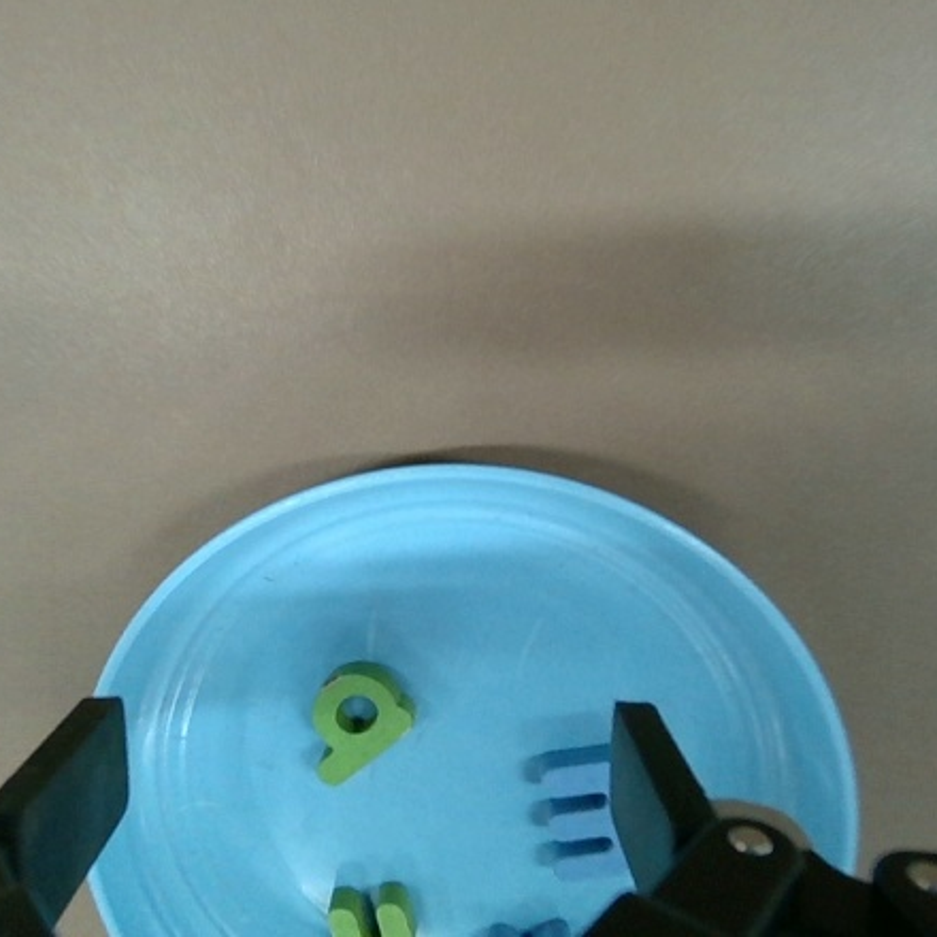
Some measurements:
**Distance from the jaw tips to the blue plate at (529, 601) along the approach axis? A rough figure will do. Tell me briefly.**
Still 0.06 m.

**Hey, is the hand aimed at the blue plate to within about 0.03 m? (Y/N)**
N

